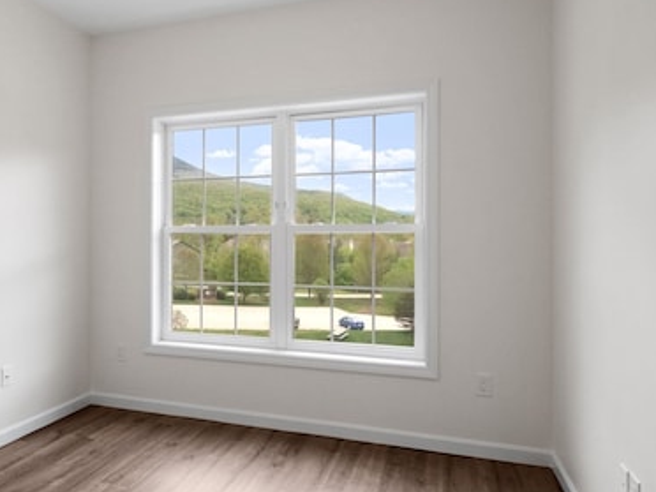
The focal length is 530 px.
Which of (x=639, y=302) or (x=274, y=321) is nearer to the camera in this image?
(x=639, y=302)

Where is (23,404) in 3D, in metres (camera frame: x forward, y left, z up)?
(3.05, 1.88, -0.99)

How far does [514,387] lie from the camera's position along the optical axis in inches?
121

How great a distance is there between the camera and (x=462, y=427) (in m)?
3.14

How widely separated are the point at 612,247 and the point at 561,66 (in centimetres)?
114

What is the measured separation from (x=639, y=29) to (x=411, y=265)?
1788mm

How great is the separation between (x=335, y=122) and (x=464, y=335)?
1511 millimetres

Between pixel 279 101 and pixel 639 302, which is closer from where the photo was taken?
pixel 639 302

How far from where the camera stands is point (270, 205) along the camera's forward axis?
353 centimetres

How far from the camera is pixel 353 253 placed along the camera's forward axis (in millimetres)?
3425

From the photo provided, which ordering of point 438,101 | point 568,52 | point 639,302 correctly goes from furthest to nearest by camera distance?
point 438,101 → point 568,52 → point 639,302

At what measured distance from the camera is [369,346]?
3.40 metres

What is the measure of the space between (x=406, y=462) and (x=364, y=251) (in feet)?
4.03

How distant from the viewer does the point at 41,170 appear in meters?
3.16

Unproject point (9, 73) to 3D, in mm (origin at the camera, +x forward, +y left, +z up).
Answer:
(2898, 1896, 1031)

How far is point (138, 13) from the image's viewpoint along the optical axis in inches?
131

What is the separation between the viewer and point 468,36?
3.11 metres

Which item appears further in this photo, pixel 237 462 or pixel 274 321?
pixel 274 321

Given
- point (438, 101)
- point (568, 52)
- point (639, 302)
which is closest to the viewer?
point (639, 302)

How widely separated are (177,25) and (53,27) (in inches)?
32.1

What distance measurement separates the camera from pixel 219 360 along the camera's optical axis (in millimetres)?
3461

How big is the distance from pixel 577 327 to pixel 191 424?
2.29 meters

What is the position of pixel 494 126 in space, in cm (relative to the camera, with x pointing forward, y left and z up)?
(309, -88, 66)
